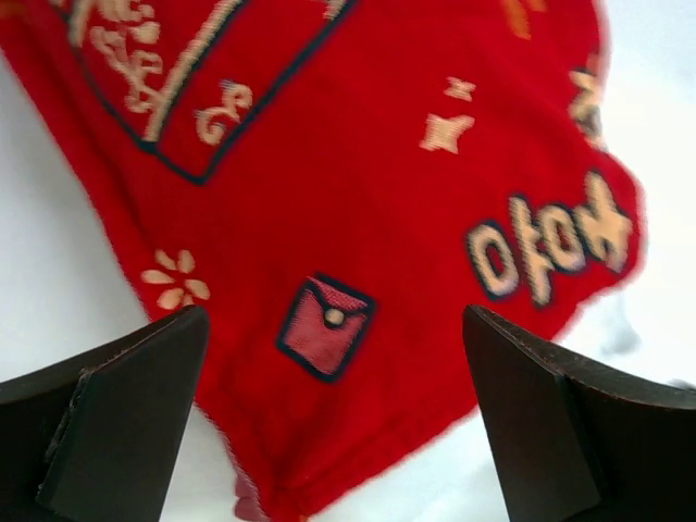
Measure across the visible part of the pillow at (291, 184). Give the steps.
Actual span ≈ 30.8 cm
Edges: (125, 274), (597, 21)
Span in the image = √((597 − 125)² + (274 − 21)²) = 536 px
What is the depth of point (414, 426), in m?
0.217
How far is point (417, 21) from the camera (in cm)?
20.3
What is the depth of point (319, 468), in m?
0.215
